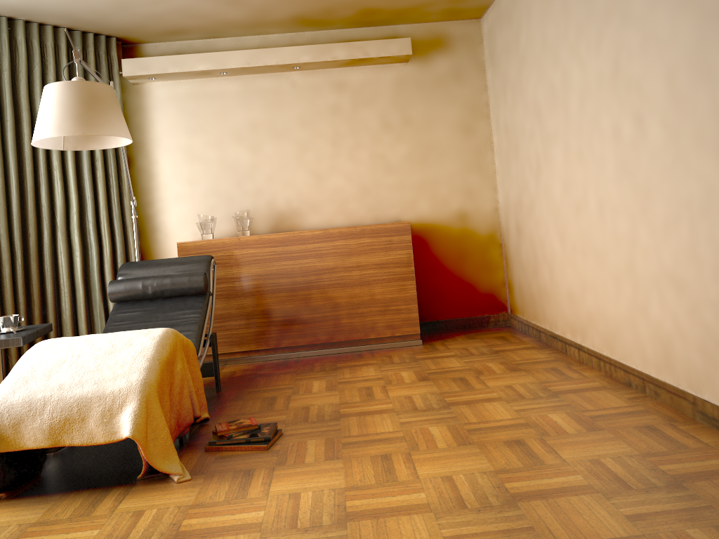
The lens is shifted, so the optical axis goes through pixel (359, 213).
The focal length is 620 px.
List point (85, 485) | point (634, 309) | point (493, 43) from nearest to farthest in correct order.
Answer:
point (85, 485) < point (634, 309) < point (493, 43)

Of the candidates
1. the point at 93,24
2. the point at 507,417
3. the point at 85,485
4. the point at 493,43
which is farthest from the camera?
the point at 493,43

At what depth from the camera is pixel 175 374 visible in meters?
2.68

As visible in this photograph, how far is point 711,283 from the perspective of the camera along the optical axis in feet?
7.51

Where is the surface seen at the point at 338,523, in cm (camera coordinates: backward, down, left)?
(-186, 93, 6)

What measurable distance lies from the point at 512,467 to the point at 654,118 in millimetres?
1516

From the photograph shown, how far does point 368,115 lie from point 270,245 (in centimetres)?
133

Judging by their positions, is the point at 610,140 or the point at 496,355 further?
the point at 496,355

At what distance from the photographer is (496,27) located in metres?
4.64

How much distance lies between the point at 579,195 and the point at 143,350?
2.36 meters

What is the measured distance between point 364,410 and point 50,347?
1.44 metres

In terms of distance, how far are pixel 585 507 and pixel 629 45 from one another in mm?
1915

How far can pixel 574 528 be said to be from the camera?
67.3 inches

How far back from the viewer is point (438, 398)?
3088mm

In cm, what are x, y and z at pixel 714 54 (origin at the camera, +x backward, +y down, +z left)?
(-216, -55, -124)

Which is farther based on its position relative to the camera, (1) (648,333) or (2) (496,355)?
(2) (496,355)

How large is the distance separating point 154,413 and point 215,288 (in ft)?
5.25

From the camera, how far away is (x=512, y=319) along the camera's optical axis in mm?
4867

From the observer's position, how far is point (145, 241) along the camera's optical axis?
482 cm

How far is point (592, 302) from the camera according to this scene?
3.35 m

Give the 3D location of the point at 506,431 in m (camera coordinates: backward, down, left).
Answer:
(-2.53, 0.89, -0.60)

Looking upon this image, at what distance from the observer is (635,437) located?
7.65 feet

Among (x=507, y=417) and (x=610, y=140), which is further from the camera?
(x=610, y=140)
